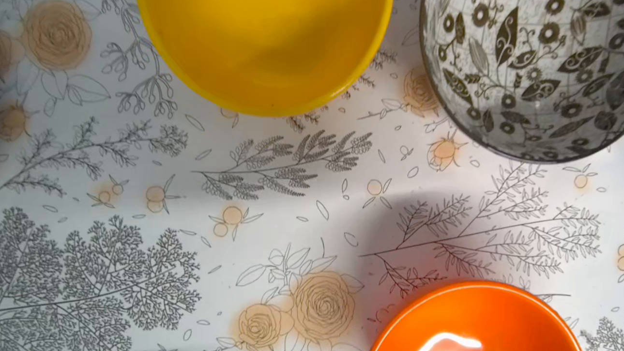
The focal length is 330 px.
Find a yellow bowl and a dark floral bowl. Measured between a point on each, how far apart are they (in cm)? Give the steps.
Yellow bowl: at (262, 8), depth ~ 18.3 cm
Dark floral bowl: at (545, 33), depth ~ 19.2 cm
Offset in the image plane ~ 16.4 cm
Depth offset = 19.2 - 18.3 = 0.9 cm
Straight-line distance = sqrt(offset in the image plane**2 + depth offset**2) = sqrt(16.4**2 + 0.9**2) = 16.4 cm
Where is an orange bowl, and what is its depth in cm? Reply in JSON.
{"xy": [439, 345], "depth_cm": 20.6}
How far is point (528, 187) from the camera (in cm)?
21.0
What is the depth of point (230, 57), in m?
0.181
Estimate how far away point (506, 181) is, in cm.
20.9
